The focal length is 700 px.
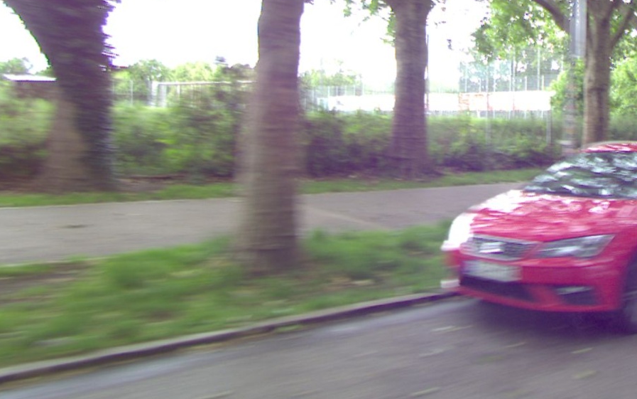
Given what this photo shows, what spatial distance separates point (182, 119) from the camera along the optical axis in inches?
606

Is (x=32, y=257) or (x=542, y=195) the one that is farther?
(x=32, y=257)

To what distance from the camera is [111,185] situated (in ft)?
43.1

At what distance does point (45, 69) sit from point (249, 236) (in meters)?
7.33

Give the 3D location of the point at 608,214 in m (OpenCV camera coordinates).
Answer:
(2.25, 0.13, 5.22)

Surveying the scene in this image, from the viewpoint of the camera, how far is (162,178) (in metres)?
15.0

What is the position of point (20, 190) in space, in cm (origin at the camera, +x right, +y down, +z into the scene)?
(-493, -19, 1306)

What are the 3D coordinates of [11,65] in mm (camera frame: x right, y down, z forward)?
(-5386, -2334, 13571)

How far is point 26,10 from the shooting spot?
1221 centimetres

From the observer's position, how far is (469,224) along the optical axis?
19.4 feet

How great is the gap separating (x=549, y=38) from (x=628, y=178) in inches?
2854

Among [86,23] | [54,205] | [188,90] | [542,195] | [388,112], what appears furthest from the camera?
[388,112]

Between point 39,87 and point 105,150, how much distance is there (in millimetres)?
1881

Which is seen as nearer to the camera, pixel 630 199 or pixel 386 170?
pixel 630 199

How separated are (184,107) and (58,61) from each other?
2.76m

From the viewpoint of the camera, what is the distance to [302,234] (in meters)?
8.61

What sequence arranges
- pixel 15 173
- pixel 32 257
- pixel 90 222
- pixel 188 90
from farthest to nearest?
1. pixel 188 90
2. pixel 15 173
3. pixel 90 222
4. pixel 32 257

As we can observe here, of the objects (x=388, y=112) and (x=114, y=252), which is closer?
(x=114, y=252)

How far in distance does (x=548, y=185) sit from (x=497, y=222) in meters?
1.27

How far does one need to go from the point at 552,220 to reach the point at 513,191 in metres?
1.14

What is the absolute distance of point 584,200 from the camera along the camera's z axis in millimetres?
5574

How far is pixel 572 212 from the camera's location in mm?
5379

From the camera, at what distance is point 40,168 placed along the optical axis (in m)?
13.8
